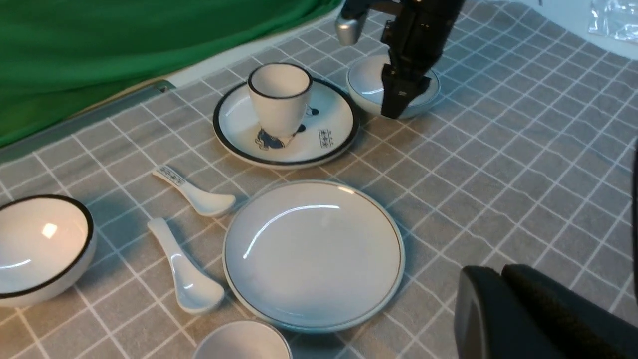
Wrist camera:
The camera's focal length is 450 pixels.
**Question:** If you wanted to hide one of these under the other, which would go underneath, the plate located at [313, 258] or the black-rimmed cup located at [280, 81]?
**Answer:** the black-rimmed cup

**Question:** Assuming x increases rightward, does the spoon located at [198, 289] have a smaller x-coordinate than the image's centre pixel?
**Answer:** yes

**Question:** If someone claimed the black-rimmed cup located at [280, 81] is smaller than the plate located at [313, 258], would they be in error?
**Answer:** no

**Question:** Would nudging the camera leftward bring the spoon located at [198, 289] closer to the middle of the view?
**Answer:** yes

